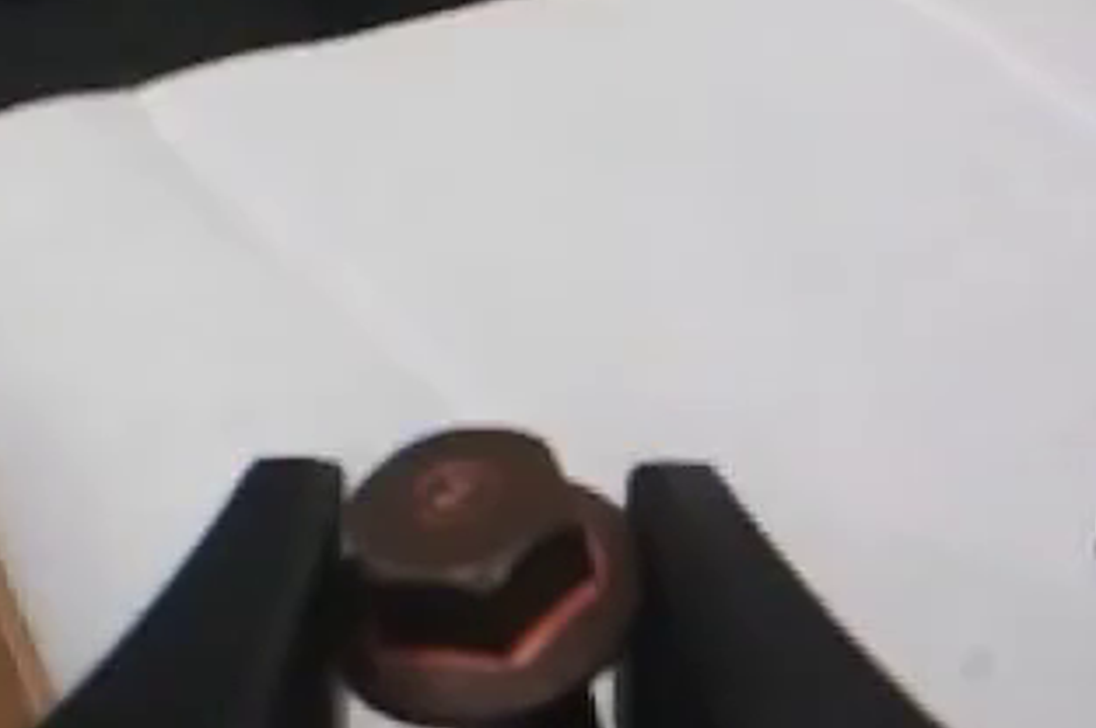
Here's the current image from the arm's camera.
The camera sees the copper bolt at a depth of 3.9 inches.
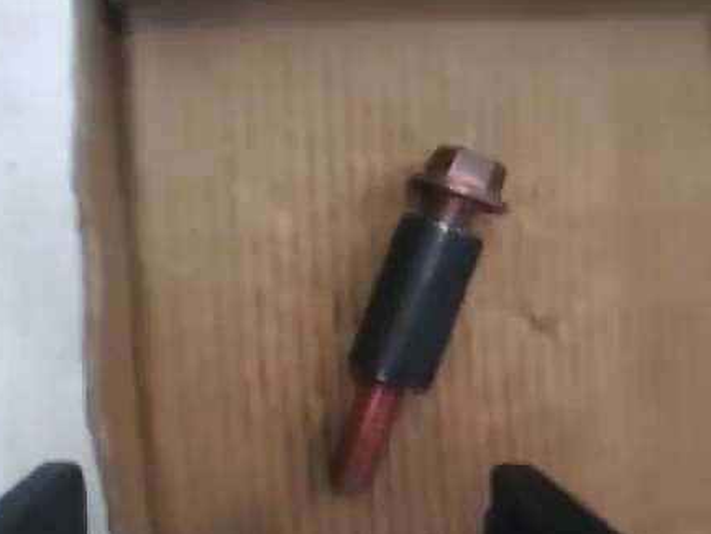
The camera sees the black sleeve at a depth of 6.2 inches.
